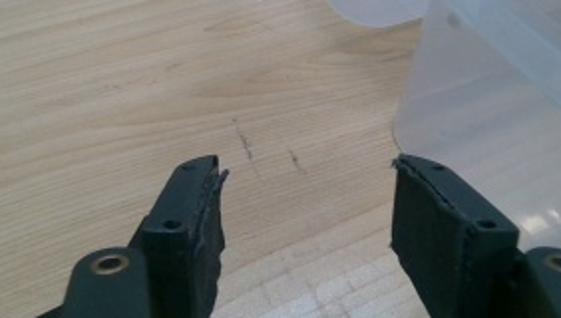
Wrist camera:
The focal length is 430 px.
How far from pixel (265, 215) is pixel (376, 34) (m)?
0.150 meters
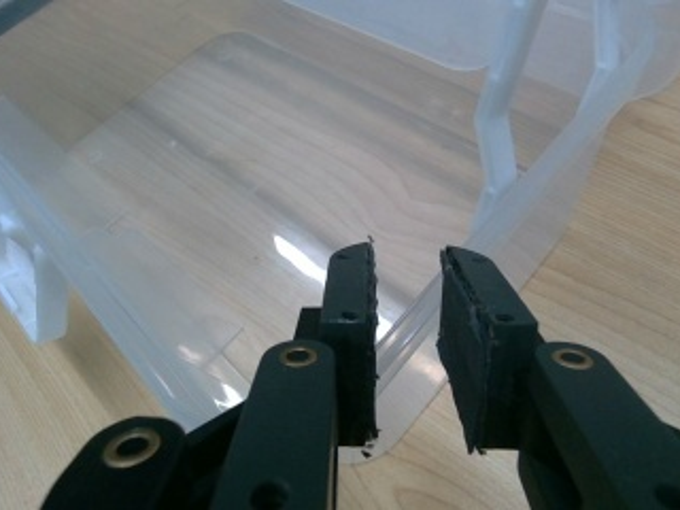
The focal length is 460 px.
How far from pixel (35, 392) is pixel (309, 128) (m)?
0.208 meters
